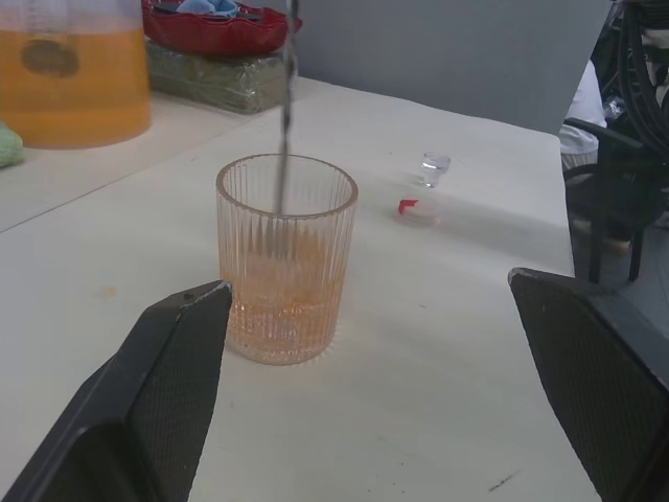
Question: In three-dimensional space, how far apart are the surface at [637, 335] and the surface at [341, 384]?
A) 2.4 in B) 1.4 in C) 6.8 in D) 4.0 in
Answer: C) 6.8 in

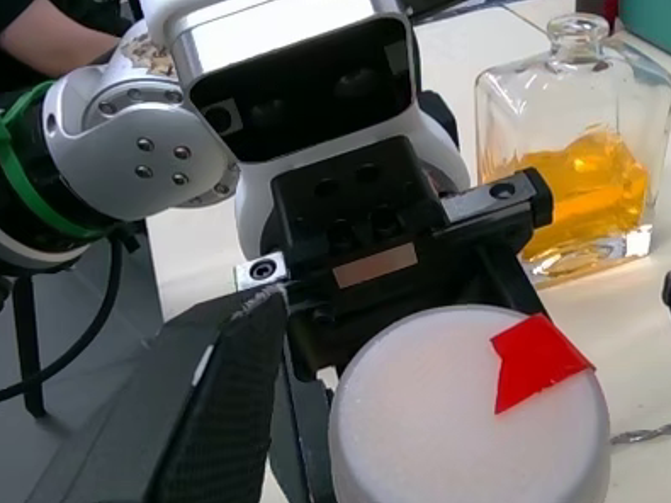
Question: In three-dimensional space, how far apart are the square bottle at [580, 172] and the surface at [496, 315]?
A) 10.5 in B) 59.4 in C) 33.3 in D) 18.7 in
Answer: A) 10.5 in

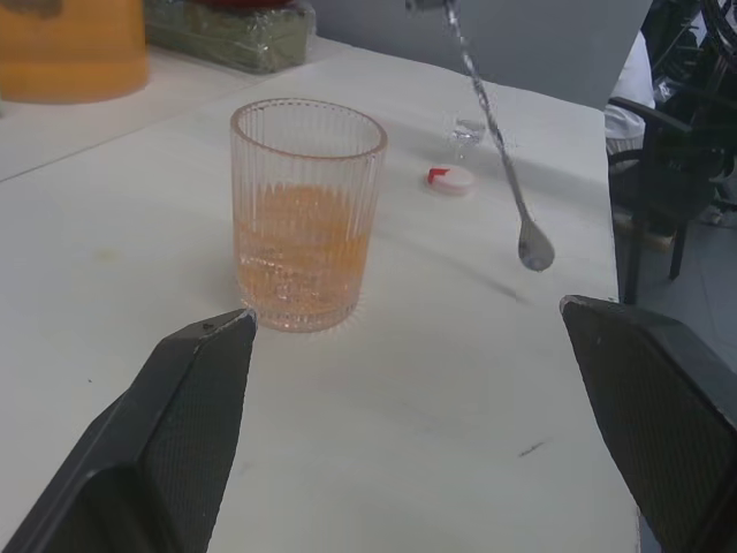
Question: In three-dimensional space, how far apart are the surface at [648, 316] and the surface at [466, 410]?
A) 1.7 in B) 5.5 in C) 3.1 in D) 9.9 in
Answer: B) 5.5 in

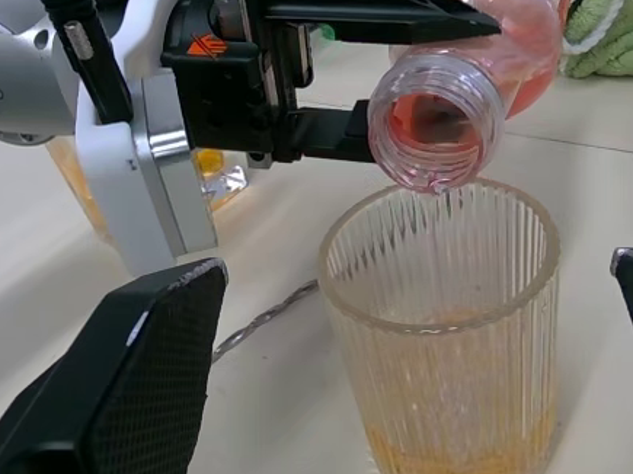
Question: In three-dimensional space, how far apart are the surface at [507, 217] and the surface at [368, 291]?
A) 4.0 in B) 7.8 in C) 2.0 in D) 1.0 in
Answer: C) 2.0 in

